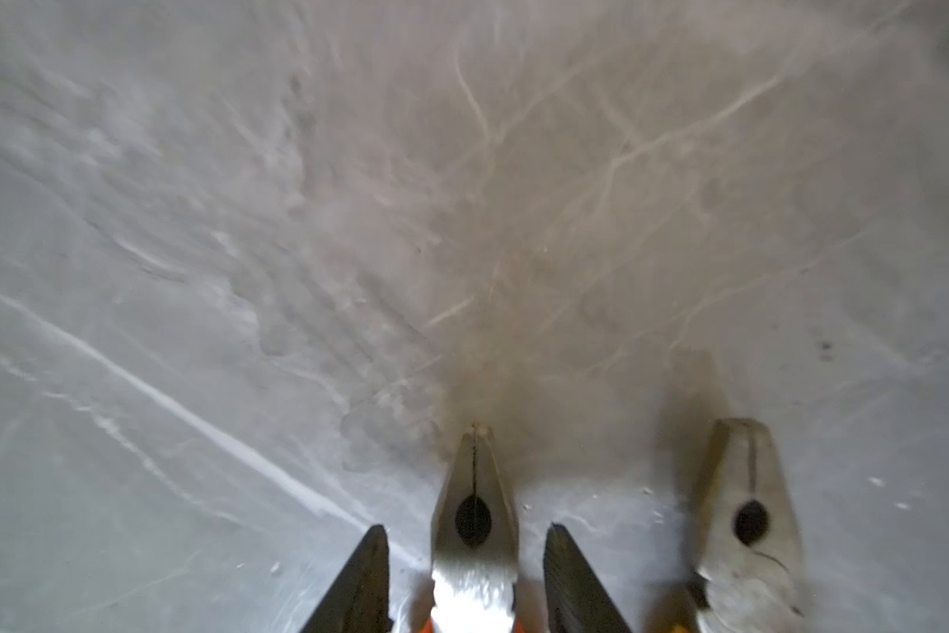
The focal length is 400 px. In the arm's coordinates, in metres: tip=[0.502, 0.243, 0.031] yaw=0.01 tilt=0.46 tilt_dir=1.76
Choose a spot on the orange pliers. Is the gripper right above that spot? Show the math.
Orange pliers: at (473, 577)
Where the gripper would land: (462, 539)
Gap right in the picture ≈ 0.002 m
Gap up in the picture ≈ -0.010 m
Picture right, in the arm's axes = (cos(yaw), sin(yaw)) = (cos(0.01), sin(0.01)) = (1.000, 0.010)
Picture up, in the arm's axes = (-sin(yaw), cos(yaw)) = (-0.010, 1.000)
Move = gap right × picture right + gap up × picture up = 0.002 × (1.000, 0.010) + (-0.010) × (-0.010, 1.000) = (0.002, -0.010) m
Goal = tip + move = (0.502, 0.243) + (0.002, -0.010) = (0.504, 0.233) m
Length of the move = √(0.002² + (-0.010)²) = 0.010 m
Lined up (within 0.02 m)? 0.010 < 0.02, so yes
